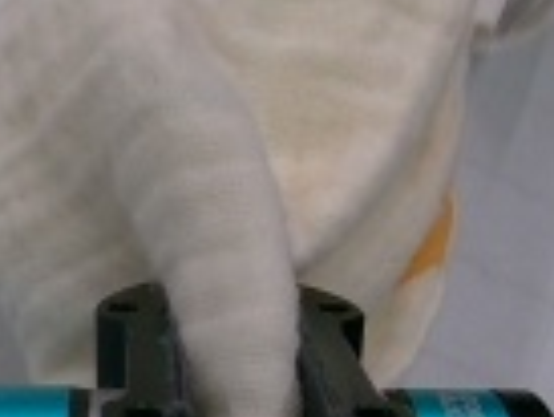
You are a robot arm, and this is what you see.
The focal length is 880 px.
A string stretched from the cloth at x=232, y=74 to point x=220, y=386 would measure 3.9 centimeters.
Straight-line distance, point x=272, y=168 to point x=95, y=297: 2.7 centimeters.
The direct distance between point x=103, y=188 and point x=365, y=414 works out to 4.4 centimeters.
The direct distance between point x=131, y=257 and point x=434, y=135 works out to 4.5 centimeters.
